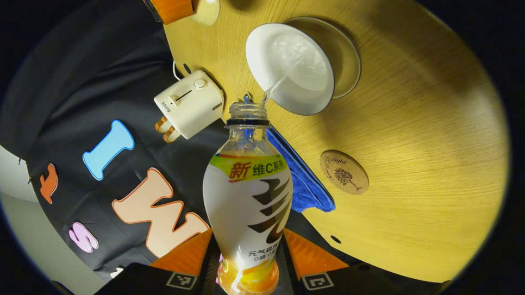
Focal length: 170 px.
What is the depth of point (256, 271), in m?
0.11
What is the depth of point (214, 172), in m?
0.10
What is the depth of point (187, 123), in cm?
42.1
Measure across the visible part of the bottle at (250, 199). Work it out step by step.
Actual span ≈ 5.3 cm
Edge pixels: (206, 207), (293, 192)
Apparent span = sqrt((293 - 206)^2 + (207 - 192)^2) = 88 px
